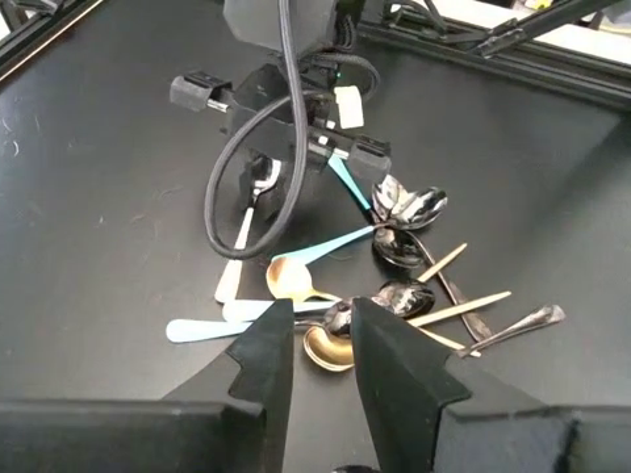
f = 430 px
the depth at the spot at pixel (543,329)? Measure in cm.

35

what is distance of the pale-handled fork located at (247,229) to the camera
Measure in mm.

368

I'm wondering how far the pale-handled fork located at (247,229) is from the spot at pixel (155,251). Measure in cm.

8

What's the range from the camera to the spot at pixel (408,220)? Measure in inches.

15

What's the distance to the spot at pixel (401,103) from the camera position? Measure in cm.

49

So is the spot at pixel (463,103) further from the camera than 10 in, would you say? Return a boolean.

true

